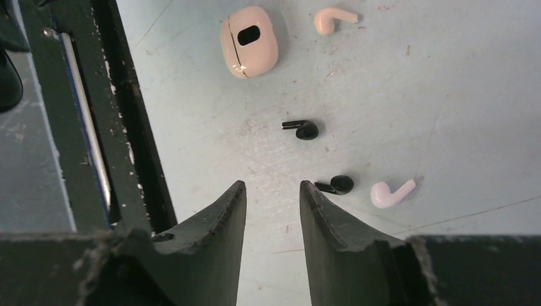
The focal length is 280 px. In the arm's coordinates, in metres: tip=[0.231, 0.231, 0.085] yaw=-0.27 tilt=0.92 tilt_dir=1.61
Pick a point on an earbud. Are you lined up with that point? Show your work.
Earbud: at (386, 199)
Spot straight below the gripper: (309, 173)
Offset right in the picture ≈ 0.058 m
Offset up in the picture ≈ -0.015 m
Picture right, in the arm's axes = (cos(yaw), sin(yaw)) = (cos(-0.27), sin(-0.27)) = (0.964, -0.267)
Picture up, in the arm's axes = (-sin(yaw), cos(yaw)) = (0.267, 0.964)
Move = offset right × picture right + offset up × picture up = 0.058 × (0.964, -0.267) + (-0.015) × (0.267, 0.964) = (0.052, -0.030) m
New position = tip + move = (0.231, 0.231) + (0.052, -0.030) = (0.283, 0.201) m
Length of the move = √(0.052² + (-0.030)²) = 0.060 m
Lined up (within 0.02 m)? 0.060 ≥ 0.02, so no
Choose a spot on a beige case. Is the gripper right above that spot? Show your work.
Beige case: at (252, 57)
Spot straight below the gripper: (309, 173)
Offset right in the picture ≈ -0.036 m
Offset up in the picture ≈ 0.091 m
Picture right, in the arm's axes = (cos(yaw), sin(yaw)) = (cos(-0.27), sin(-0.27)) = (0.964, -0.267)
Picture up, in the arm's axes = (-sin(yaw), cos(yaw)) = (0.267, 0.964)
Move = offset right × picture right + offset up × picture up = -0.036 × (0.964, -0.267) + 0.091 × (0.267, 0.964) = (-0.010, 0.097) m
New position = tip + move = (0.231, 0.231) + (-0.010, 0.097) = (0.221, 0.328) m
Length of the move = √((-0.010)² + 0.097²) = 0.098 m
Lined up (within 0.02 m)? 0.098 ≥ 0.02, so no
